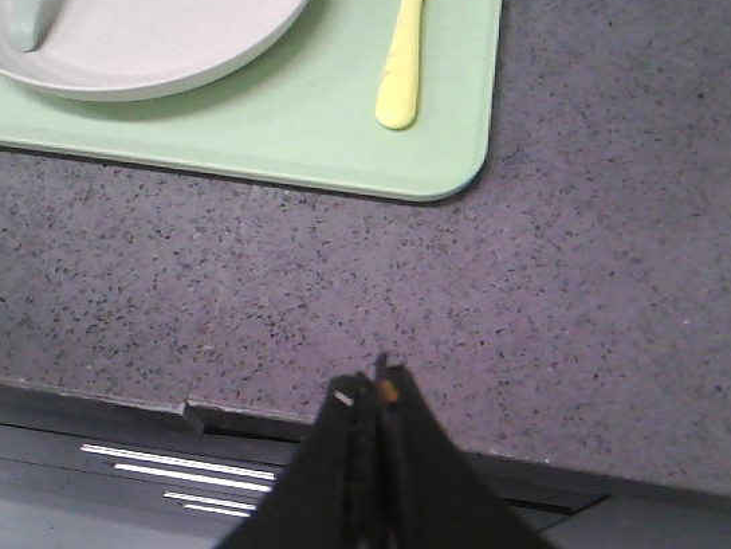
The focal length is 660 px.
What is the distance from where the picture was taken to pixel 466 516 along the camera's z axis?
73mm

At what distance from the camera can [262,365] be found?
30.4cm

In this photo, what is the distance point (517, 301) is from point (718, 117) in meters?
0.164

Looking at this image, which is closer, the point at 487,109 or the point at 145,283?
the point at 145,283

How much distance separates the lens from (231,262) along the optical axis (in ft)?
1.074

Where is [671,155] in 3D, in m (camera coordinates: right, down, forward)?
(0.163, -0.064, 0.354)

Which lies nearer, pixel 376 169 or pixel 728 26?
pixel 376 169

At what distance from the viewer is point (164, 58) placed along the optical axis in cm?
38.4

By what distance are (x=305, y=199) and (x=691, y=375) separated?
0.200 meters

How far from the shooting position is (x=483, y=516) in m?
0.073

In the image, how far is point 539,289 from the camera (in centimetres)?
32.0

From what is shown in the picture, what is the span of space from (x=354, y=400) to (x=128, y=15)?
37.4 cm

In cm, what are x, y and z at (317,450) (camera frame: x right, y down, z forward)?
(-0.6, 2.3, 8.8)

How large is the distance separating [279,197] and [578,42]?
0.669 ft

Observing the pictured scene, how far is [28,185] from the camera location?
1.146 feet

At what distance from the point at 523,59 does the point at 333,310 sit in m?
0.193

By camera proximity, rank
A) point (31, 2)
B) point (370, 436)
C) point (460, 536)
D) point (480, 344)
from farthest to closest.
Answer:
point (31, 2) > point (480, 344) > point (370, 436) > point (460, 536)

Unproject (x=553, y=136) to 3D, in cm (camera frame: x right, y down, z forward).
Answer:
(10.3, -7.6, 36.0)

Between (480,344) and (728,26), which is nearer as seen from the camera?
(480,344)

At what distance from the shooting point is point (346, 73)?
38.0 centimetres

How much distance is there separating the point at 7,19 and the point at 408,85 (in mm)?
242

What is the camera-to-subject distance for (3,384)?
11.89 inches

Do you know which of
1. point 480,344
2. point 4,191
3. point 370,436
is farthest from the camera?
point 4,191
